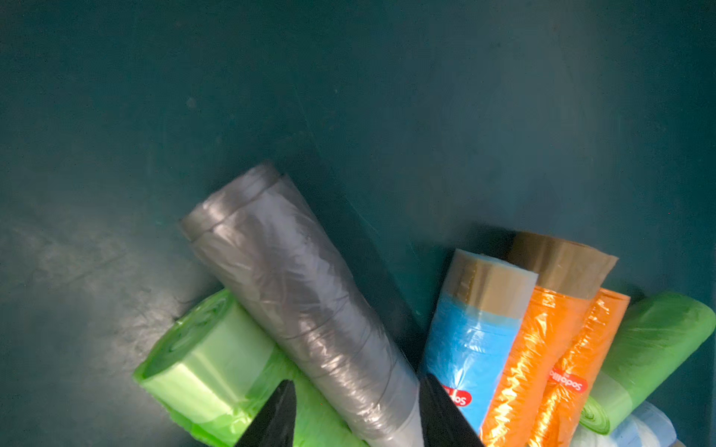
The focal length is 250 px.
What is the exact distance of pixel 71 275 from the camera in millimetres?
102

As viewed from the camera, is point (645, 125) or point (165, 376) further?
point (645, 125)

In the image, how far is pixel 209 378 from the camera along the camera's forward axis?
88 millimetres

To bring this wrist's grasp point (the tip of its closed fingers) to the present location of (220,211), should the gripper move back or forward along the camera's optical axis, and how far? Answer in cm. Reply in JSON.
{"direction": "back", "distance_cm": 1.7}

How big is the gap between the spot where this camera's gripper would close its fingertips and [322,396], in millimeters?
28

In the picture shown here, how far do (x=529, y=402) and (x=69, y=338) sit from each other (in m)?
0.240

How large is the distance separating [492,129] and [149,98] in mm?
174

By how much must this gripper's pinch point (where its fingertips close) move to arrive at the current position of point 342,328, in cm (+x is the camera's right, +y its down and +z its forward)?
(-0.4, -1.6, 0.7)

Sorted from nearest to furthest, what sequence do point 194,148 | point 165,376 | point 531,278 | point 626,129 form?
point 165,376
point 194,148
point 531,278
point 626,129

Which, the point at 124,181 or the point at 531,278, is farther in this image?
the point at 531,278

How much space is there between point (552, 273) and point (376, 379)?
113 millimetres

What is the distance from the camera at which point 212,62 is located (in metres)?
0.102

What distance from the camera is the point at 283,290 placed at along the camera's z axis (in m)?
0.090

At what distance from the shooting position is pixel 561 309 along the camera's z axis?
0.144m

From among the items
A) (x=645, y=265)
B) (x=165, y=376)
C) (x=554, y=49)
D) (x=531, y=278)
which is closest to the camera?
(x=165, y=376)

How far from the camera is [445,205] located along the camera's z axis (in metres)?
0.154

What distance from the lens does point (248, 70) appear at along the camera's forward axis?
107 mm

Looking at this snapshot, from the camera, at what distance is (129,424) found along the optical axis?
0.121 metres

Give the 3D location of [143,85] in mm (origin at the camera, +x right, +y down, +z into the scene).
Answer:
(-81, -56, 97)

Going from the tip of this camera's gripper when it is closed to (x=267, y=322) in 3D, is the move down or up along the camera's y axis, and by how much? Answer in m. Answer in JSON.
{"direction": "up", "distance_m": 0.021}

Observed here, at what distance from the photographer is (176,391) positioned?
0.281ft

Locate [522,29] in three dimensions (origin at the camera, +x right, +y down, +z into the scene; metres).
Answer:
(0.098, -0.114, 0.145)

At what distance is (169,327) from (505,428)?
7.71 inches

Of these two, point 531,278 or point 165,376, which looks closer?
point 165,376

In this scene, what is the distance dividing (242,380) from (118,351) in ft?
0.223

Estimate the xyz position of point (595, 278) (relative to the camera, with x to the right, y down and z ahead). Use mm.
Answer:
(138, 21, 143)

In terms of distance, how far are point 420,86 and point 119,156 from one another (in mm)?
140
